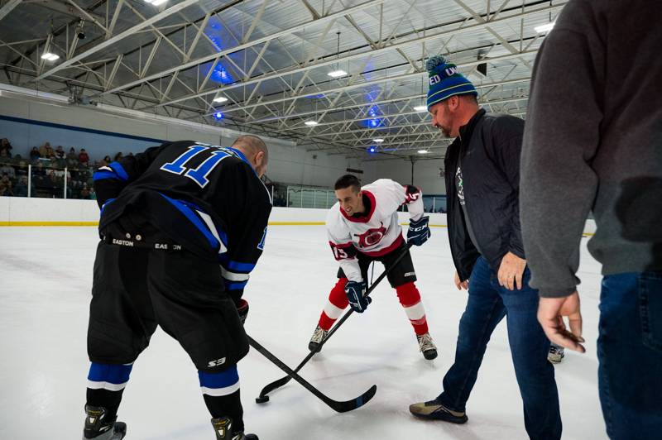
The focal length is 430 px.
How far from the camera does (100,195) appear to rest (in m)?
1.33

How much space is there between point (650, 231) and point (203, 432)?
1.47m

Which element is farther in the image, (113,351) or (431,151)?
(431,151)

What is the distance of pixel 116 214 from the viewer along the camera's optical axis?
1.15 m

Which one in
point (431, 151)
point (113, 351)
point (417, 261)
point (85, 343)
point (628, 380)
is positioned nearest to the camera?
point (628, 380)

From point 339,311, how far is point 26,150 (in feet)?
45.0

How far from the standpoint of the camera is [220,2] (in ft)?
24.6

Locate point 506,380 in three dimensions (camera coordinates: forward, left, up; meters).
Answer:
(2.00, -0.82, -0.75)

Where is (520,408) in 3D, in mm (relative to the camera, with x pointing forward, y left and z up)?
(1726, -763, -760)

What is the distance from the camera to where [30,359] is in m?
2.04

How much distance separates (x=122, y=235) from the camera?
1.17 m

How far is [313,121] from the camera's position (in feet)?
45.6

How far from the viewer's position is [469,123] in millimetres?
1351

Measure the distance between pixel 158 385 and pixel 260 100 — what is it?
464 inches

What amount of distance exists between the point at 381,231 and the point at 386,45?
5873 millimetres

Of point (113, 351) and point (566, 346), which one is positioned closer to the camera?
point (566, 346)

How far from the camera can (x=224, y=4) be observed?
7578mm

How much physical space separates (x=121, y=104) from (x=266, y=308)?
44.7 ft

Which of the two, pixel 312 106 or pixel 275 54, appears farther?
pixel 312 106

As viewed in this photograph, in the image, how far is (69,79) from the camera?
11602 mm

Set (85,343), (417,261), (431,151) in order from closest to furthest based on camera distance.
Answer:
(85,343)
(417,261)
(431,151)

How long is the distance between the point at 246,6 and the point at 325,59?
1.93 m

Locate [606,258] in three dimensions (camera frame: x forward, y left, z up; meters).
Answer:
(0.61, -0.39, -0.05)
